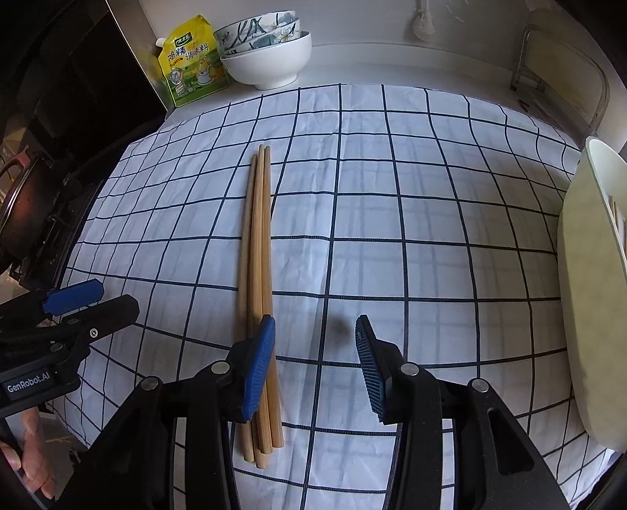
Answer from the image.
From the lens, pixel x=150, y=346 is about 14.6cm away.
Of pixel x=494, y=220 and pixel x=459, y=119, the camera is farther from pixel x=459, y=119.
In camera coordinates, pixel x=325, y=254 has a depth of 15.5cm.
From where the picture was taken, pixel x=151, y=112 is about 32.3cm away.
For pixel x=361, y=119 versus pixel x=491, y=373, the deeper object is pixel x=361, y=119.
